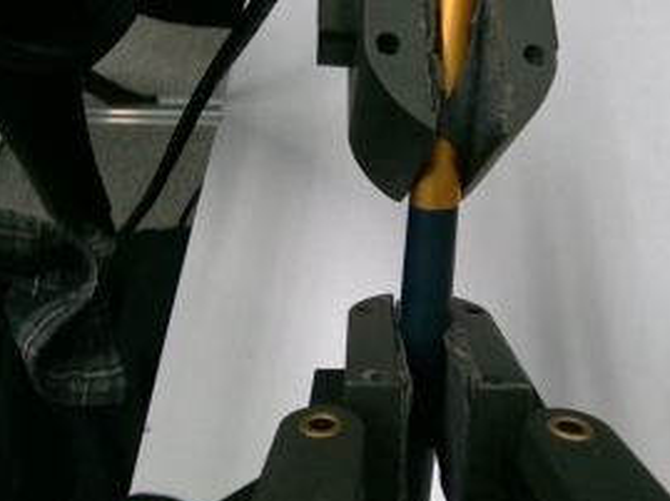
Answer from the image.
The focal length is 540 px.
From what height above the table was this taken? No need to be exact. roughly 246 millimeters
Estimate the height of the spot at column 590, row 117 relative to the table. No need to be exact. roughly 0 millimeters
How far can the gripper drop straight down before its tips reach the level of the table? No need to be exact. roughly 144 millimeters
